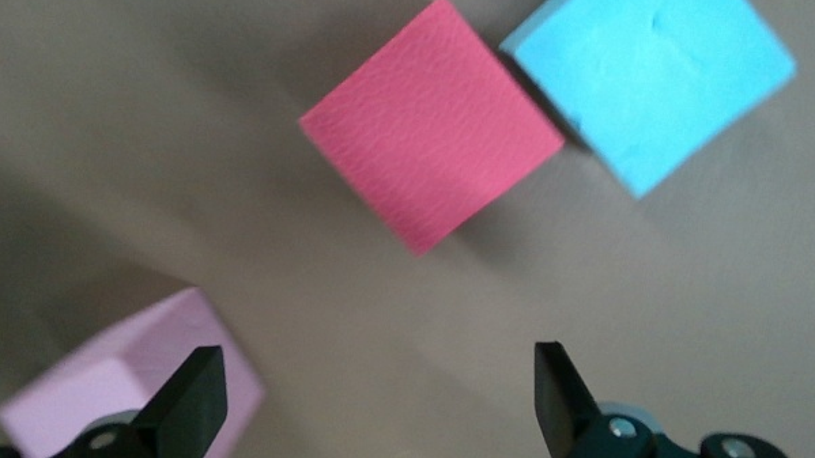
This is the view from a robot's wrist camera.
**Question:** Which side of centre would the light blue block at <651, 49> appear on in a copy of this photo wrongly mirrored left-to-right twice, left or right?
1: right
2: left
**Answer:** 1: right

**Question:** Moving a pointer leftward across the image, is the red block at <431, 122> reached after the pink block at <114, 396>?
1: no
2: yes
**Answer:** 1: no

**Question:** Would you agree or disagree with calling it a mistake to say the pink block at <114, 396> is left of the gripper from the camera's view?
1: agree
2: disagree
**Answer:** 2: disagree

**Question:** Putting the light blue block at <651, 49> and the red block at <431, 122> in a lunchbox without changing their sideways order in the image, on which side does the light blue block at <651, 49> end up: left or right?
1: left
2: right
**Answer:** 2: right

